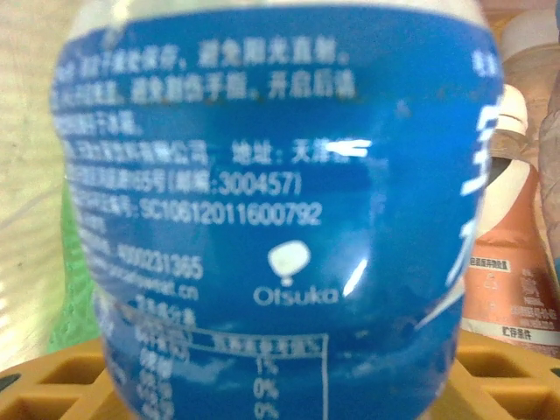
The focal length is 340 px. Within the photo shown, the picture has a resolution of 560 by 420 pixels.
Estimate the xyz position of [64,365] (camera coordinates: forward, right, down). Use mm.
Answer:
(69, -43, 32)

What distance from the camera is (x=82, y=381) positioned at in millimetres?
73

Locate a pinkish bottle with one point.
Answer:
(512, 262)

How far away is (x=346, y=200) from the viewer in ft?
0.169

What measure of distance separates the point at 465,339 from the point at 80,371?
0.083 meters

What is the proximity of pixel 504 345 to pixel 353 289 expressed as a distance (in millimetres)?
44

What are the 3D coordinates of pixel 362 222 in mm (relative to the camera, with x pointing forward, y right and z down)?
(52, 13, 2)

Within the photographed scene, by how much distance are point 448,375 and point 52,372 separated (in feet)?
0.246

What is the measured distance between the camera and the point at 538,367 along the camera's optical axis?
62 millimetres

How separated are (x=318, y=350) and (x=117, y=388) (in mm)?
37

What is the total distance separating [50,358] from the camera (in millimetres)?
71

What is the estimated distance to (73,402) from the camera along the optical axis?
5.8cm

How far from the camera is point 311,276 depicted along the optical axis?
0.052 metres

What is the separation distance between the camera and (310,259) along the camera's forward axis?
0.052m

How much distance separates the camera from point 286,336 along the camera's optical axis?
0.052 m

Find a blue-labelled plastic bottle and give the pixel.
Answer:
(280, 201)
